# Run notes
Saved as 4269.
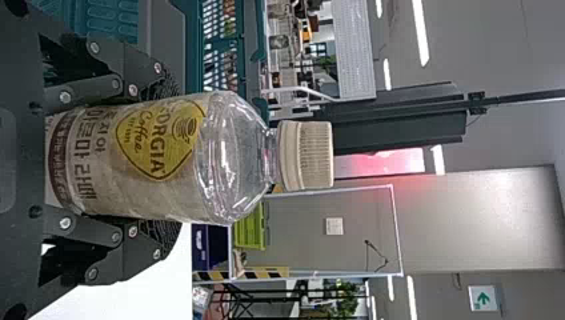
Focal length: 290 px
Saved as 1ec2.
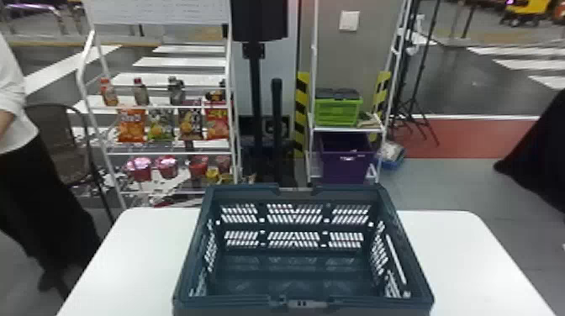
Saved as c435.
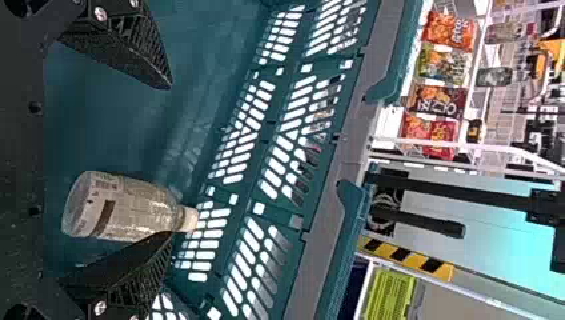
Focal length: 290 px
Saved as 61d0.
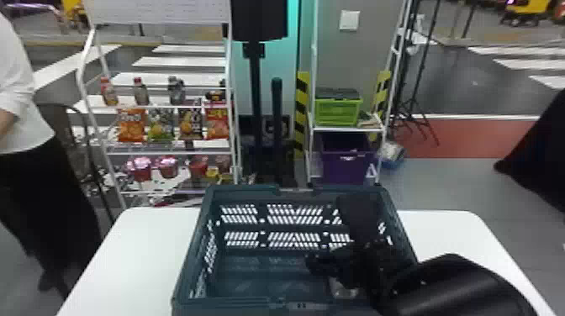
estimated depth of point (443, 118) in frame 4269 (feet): 4.9
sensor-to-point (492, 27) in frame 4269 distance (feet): 8.9
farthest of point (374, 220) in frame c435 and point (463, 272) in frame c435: point (374, 220) in frame c435
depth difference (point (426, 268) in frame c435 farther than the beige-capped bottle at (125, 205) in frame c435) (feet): 4.7
